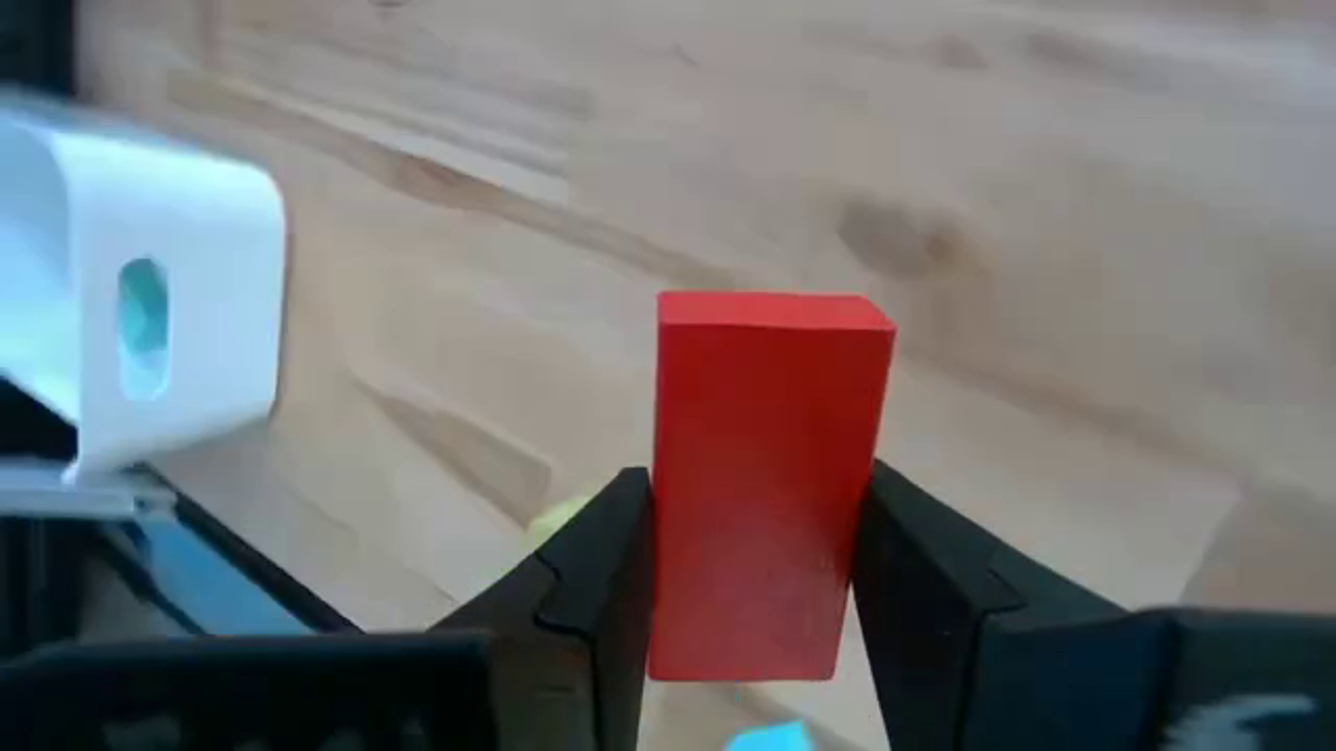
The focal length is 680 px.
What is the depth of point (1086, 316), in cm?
16.8
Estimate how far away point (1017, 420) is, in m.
0.179
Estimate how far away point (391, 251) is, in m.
0.279
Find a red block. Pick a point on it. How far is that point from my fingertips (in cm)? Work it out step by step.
Where the fingertips would meet: at (747, 493), depth ≈ 10.9 cm
Red block: at (773, 357), depth ≈ 8.5 cm
Ahead = object depth - fingertip depth = 8.5 - 10.9 = -2.4 cm
Right of the fingertips ≈ 0.1 cm
Down from the fingertips ≈ -2.1 cm
Distance = √(ahead² + right² + down²) = √((-2.4)² + 0.1² + (-2.1)²) = 3.2 cm
